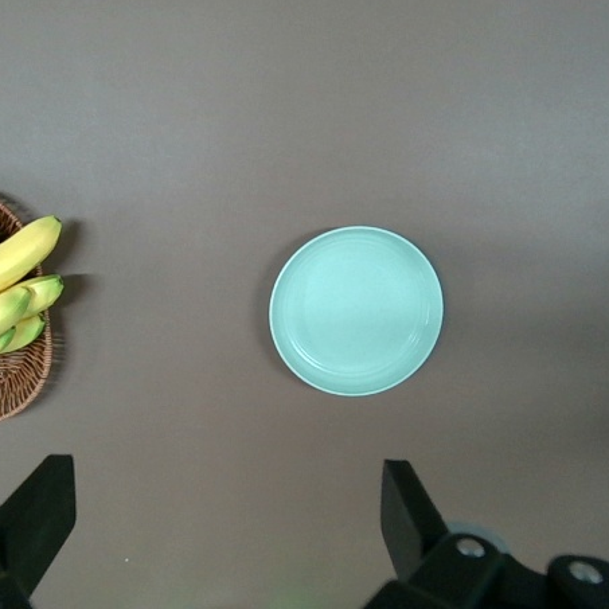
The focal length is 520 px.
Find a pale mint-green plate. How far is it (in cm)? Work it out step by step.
Position in the image: (358, 299)
Endpoints: (270, 298), (441, 323)
Size in the image = √((441 - 270)² + (323 - 298)²) = 173 px
Actual size ≈ 19.8 cm
Depth = focal length × actual size / size in the image = 520 × 19.8 / 173 = 59.5 cm
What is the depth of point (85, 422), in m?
0.64
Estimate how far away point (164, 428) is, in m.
0.64
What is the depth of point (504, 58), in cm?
56.6
